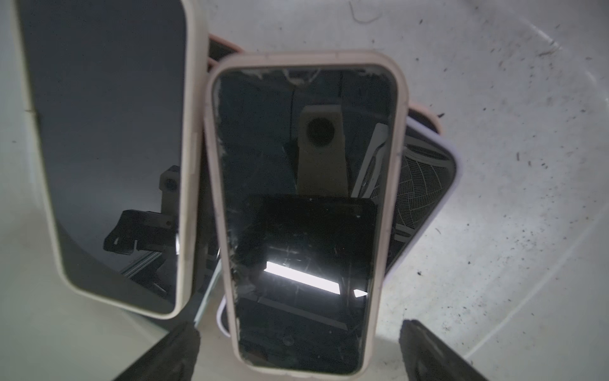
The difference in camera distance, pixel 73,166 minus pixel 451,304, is -0.060 m.
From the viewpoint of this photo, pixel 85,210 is 0.105 m away.
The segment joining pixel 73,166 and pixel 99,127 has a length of 0.022 m.
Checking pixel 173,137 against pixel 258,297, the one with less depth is pixel 173,137.
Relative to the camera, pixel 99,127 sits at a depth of 0.090 m.
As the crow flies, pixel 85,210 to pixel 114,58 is 0.069 m.
